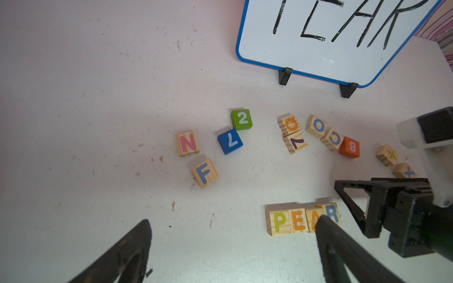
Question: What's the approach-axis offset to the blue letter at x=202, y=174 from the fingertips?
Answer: 11.3 cm

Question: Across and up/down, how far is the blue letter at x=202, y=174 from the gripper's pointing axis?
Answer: 3.5 cm to the left, then 5.2 cm down

